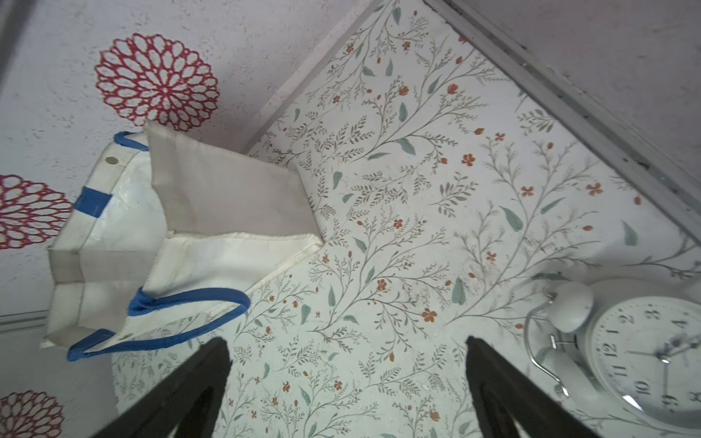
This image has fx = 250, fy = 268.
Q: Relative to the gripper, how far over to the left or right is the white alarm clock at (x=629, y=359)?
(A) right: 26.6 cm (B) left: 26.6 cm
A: A
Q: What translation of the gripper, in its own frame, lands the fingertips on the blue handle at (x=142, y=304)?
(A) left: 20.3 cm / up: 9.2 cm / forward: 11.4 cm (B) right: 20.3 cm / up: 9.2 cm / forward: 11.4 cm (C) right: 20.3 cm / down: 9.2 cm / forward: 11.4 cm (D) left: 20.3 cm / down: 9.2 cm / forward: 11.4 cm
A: D
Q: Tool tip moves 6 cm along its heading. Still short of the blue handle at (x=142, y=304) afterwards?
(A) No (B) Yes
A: B
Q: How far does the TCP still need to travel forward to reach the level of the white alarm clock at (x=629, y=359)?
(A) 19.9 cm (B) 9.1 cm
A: B
